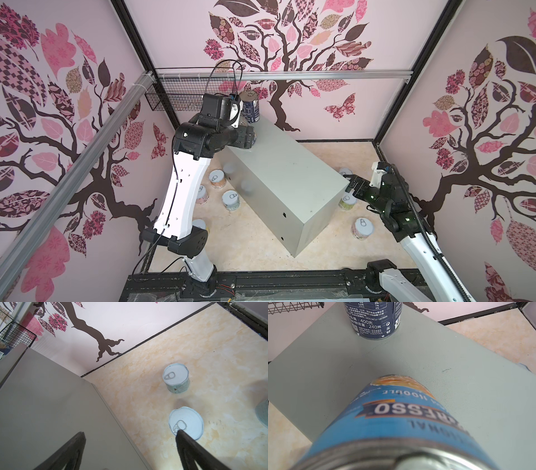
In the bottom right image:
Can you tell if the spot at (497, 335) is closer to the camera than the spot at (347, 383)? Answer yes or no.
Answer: No
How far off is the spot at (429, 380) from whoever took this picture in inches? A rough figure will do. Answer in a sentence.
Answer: The distance between the camera and the spot at (429, 380) comes out to 7 inches.
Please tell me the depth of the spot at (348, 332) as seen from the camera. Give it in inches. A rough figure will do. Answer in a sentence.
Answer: The distance between the lens and the spot at (348, 332) is 8 inches.
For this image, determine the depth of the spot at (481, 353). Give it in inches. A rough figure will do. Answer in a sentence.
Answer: The spot at (481, 353) lies at roughly 8 inches from the camera.
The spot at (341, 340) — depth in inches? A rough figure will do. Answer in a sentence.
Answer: The distance between the camera and the spot at (341, 340) comes out to 8 inches.
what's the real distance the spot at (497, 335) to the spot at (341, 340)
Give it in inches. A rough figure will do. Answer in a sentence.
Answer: The 3D distance between the spot at (497, 335) and the spot at (341, 340) comes to 27 inches.
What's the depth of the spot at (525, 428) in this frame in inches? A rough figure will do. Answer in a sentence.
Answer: The distance between the lens and the spot at (525, 428) is 7 inches.
